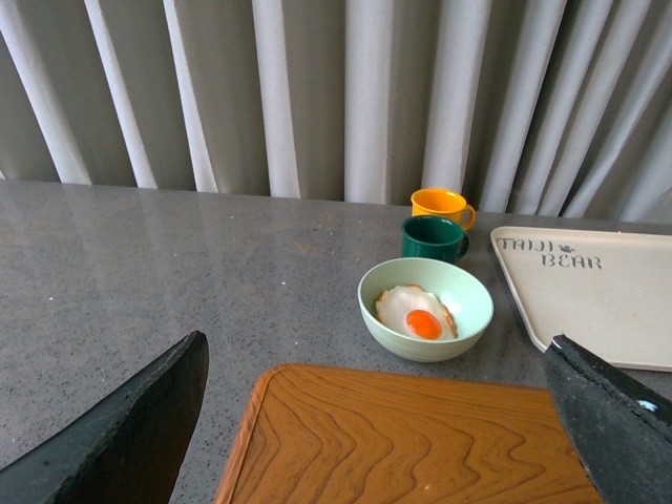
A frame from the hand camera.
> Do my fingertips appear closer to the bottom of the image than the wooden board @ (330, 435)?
No.
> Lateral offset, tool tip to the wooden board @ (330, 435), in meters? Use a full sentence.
The lateral offset of the wooden board @ (330, 435) from the gripper fingertips is 0.013 meters left.
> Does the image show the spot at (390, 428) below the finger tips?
Yes.
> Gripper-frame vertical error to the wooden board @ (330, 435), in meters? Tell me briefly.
Move 0.209 meters down.
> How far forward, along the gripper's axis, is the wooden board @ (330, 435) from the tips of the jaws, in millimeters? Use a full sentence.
For the fingertips to be even with the wooden board @ (330, 435), the arm must advance 133 millimeters.
